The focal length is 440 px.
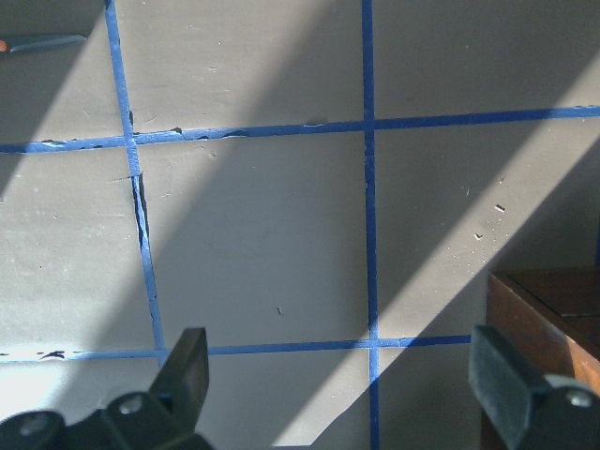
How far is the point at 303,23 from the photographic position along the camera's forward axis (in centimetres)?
40.7

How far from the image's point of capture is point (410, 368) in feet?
1.61

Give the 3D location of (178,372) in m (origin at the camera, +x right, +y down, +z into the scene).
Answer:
(-0.033, 0.038, 0.113)

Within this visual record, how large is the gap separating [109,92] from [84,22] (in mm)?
65

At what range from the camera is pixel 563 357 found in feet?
1.11

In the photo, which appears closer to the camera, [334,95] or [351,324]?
[334,95]

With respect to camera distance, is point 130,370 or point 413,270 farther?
point 130,370

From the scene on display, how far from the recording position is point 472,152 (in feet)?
1.42

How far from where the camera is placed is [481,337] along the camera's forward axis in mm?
130

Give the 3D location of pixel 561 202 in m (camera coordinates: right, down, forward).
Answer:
(0.257, -0.022, 0.443)

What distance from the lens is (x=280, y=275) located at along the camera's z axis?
0.47m

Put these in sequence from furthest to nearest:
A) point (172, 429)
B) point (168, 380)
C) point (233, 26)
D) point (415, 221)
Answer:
1. point (415, 221)
2. point (233, 26)
3. point (168, 380)
4. point (172, 429)

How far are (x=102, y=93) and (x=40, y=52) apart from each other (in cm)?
6.7

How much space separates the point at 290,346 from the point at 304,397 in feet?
0.22

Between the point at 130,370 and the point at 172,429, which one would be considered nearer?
the point at 172,429

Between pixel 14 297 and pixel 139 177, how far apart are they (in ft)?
0.66

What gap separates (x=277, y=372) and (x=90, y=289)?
0.23 m

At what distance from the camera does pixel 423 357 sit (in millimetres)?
488

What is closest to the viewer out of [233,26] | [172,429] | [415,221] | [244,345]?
[172,429]

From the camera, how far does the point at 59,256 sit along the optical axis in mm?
465

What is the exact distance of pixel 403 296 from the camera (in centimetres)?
47.0

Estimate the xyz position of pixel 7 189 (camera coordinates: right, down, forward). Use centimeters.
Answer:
(-30.8, -3.5, 44.8)

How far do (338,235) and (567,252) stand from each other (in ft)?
0.78
